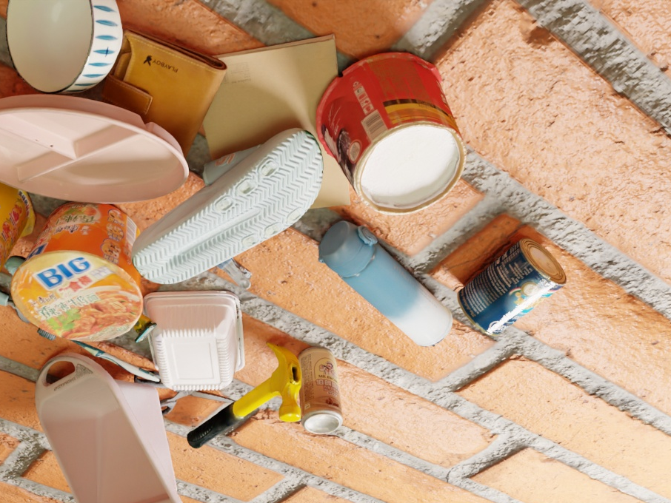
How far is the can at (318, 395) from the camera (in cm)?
97.6
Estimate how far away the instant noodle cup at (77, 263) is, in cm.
81.4
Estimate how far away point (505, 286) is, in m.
0.81
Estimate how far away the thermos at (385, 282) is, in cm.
86.0
